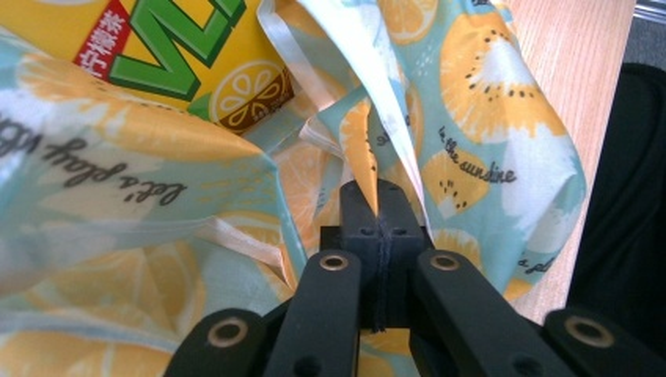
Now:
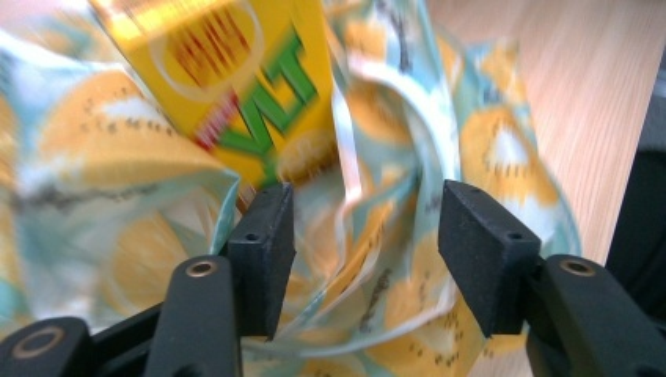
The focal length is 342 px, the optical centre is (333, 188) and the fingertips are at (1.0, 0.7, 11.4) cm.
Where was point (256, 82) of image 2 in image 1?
out of view
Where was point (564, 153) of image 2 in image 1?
[546, 66]
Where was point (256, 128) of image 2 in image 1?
[164, 52]
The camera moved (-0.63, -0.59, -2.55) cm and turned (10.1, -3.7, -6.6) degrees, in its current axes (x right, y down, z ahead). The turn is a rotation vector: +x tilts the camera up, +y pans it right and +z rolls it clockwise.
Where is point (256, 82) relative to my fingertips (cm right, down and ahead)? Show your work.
Match in image 1: out of view, so can't triangulate
Estimated depth ≈ 12.1 cm
Right of the camera = (x − centre x) × depth / focal length = (256 − 333) × 12.1 / 342 = -2.7 cm
Down from the camera = (y − centre y) × depth / focal length = (82 − 188) × 12.1 / 342 = -3.8 cm
Offset = (right, down, depth) − fingertips = (-2.7, -3.8, 12.1) − (1.0, 0.7, 11.4) = (-3.7, -4.5, 0.7) cm
Between the fingers? no
